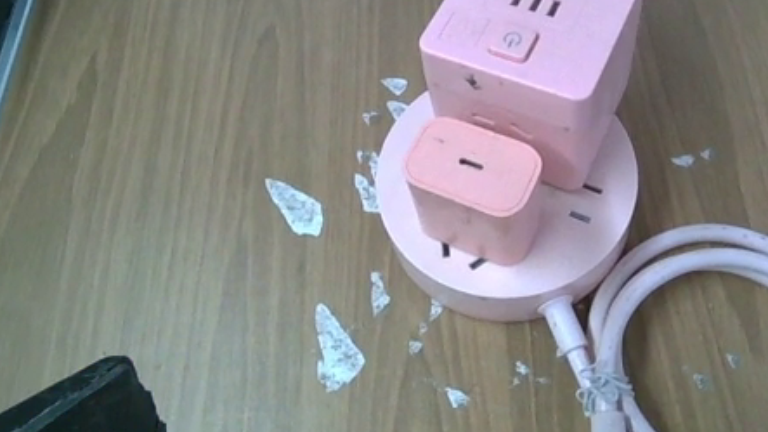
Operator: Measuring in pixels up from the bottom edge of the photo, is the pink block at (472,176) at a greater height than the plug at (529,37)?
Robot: no
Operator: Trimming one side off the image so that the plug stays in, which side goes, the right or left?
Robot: left
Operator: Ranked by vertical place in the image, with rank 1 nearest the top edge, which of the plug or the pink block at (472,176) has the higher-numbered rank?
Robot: the pink block
